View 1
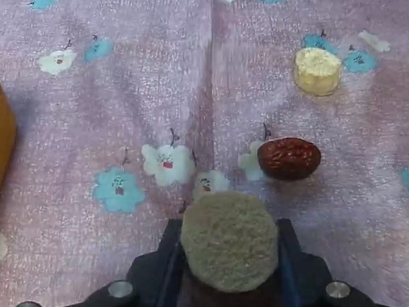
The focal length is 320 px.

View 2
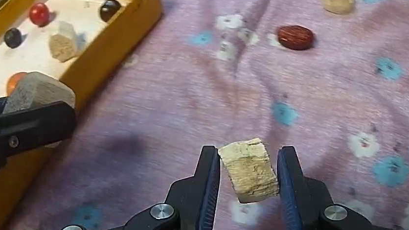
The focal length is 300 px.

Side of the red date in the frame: right.
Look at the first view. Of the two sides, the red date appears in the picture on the right.
